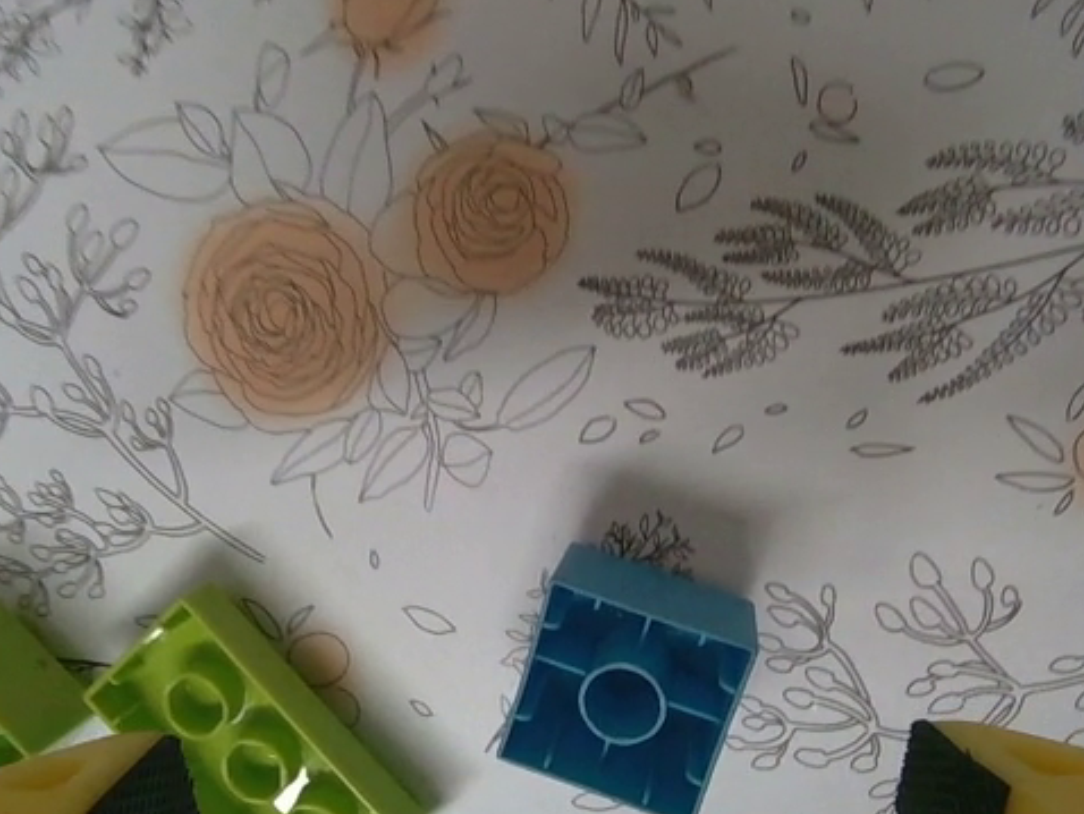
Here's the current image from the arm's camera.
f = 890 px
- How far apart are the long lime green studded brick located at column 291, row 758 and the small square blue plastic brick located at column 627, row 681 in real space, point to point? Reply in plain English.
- My estimate is 2.6 in.
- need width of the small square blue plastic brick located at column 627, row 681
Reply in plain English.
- Maybe 1.3 in.
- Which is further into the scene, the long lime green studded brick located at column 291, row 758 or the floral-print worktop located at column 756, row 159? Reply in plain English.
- The long lime green studded brick is the farther one.
